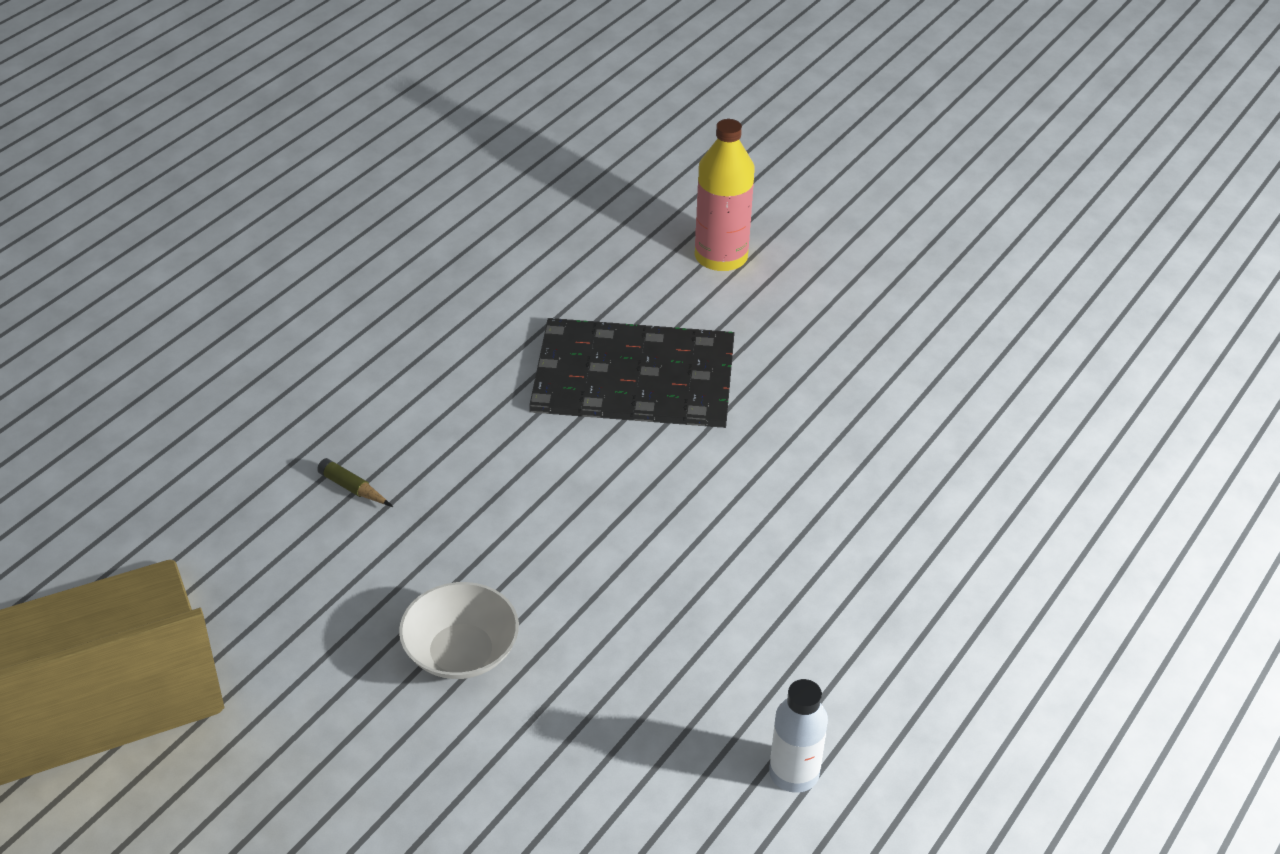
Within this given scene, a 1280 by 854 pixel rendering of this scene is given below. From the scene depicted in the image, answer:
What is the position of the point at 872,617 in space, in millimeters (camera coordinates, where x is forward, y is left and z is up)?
(1746, -236, -194)

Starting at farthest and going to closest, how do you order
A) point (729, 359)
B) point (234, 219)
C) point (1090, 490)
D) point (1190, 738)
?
point (234, 219)
point (729, 359)
point (1090, 490)
point (1190, 738)

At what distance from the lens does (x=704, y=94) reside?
2424mm

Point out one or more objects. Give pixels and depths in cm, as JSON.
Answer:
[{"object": "bottle", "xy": [798, 738], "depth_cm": 153.6}]

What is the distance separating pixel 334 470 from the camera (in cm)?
185.9

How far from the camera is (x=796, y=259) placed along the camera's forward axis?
2160mm

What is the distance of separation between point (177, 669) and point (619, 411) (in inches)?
23.79

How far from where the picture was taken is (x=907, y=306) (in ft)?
6.88

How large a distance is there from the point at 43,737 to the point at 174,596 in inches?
8.97

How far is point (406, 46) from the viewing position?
2.50 meters

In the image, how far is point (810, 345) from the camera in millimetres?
2044

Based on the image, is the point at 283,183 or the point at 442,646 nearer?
the point at 442,646

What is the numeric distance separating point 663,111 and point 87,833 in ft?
4.20

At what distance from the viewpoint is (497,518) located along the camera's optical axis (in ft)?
6.02

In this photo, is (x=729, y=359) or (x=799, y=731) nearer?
(x=799, y=731)

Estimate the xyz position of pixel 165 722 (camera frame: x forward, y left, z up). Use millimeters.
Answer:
(1618, 447, -278)

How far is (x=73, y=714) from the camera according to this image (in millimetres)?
1537

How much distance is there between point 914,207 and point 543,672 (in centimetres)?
88.8
